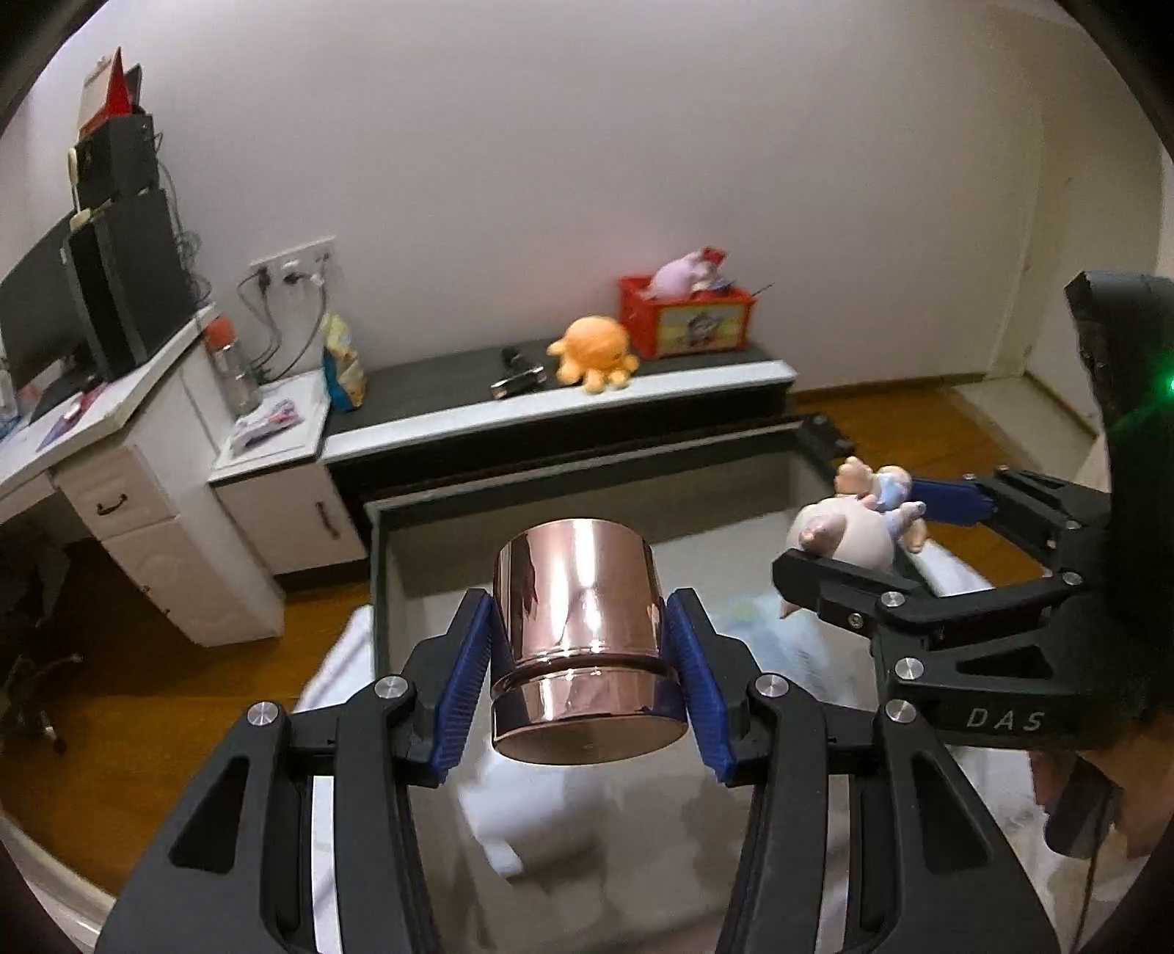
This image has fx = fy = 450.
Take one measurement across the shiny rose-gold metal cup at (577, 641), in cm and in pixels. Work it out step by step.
Physical size ≈ 3.4 cm
Opposite edges: (506, 644), (662, 638)
Size in the image = sqrt((662 - 506)^2 + (644 - 638)^2) = 156 px
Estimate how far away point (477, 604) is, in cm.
10.1
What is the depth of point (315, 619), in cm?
100.9
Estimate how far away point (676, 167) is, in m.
0.980
